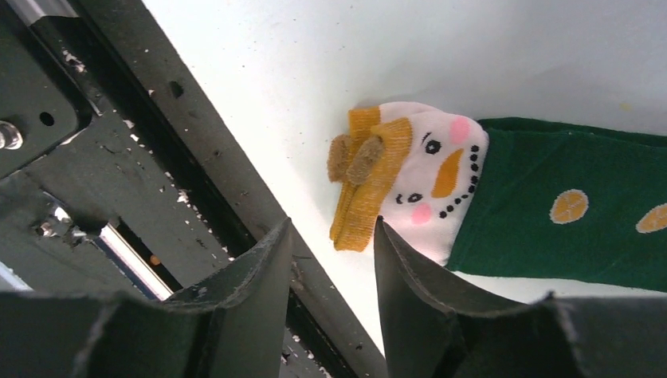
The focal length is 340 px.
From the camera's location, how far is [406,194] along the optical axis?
5.95 inches

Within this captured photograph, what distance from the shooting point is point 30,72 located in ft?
0.474

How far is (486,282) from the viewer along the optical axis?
19.7 centimetres

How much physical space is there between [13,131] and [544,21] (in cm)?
23.6

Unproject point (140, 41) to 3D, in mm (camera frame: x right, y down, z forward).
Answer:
(-90, -69, 160)

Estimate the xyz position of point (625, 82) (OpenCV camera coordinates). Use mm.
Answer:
(129, -47, 149)

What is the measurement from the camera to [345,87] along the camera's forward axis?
0.506 feet

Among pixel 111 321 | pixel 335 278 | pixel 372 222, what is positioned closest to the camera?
pixel 111 321

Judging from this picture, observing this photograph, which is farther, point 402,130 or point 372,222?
point 372,222

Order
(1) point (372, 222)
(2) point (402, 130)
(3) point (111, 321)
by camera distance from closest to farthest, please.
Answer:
(3) point (111, 321) → (2) point (402, 130) → (1) point (372, 222)

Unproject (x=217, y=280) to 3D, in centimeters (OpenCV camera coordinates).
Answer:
(-2.9, 2.3, 8.5)

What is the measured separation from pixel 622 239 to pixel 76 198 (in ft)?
0.903

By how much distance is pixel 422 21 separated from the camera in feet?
0.465

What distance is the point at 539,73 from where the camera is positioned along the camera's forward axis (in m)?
0.149

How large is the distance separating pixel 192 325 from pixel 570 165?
0.159 meters

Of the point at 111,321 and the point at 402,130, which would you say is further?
the point at 402,130

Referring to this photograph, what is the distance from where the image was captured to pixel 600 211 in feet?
0.510

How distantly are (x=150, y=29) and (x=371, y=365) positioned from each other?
0.246 m

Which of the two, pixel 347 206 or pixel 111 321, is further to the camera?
pixel 347 206

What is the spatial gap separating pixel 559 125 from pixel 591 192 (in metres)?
0.033

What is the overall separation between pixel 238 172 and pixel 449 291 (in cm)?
13.8

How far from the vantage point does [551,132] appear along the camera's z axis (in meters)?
0.143

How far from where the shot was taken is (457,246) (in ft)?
0.530
